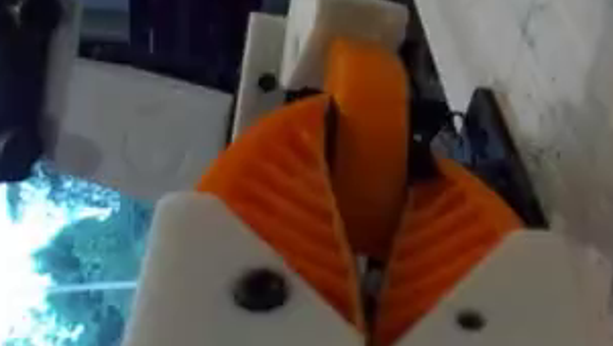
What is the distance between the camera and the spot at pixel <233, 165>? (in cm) Around 17.2cm
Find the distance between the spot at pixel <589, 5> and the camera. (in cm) Around 40.1cm
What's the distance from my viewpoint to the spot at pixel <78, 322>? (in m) Around 3.345m
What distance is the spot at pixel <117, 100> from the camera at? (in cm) Around 34.3cm
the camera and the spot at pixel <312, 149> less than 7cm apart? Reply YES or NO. NO
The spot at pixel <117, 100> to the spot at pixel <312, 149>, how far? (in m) Around 0.190m
